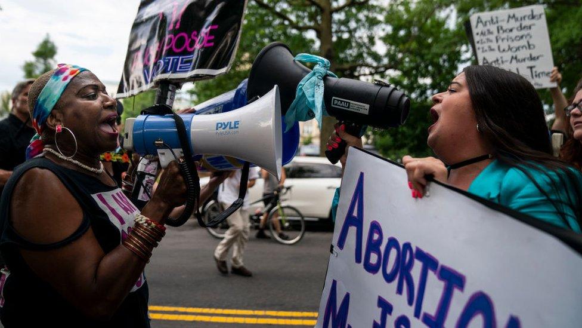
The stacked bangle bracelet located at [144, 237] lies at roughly 1.286 metres from the camera.
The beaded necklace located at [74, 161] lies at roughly 1.356 metres from the camera.
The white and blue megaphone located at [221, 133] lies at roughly 1.360 metres from the camera.
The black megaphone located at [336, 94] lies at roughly 1.351 metres from the camera.
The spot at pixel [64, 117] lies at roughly 1.350 metres from the camera.
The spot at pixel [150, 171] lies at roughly 1.487 metres from the camera.
